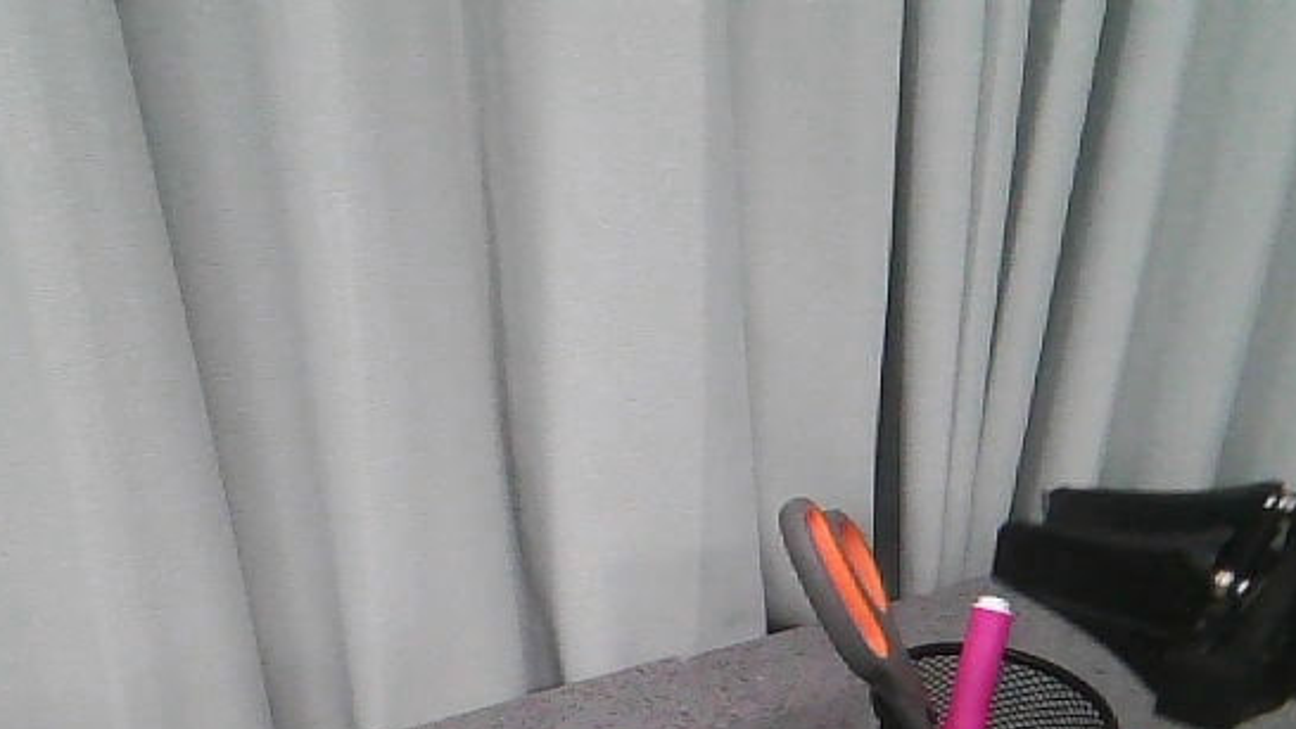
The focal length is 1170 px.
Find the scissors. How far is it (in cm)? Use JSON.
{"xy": [824, 540], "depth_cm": 42.2}
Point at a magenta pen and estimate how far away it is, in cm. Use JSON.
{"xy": [983, 654], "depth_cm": 41.3}
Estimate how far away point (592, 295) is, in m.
0.55
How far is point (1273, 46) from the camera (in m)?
0.68
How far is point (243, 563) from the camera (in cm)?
53.8
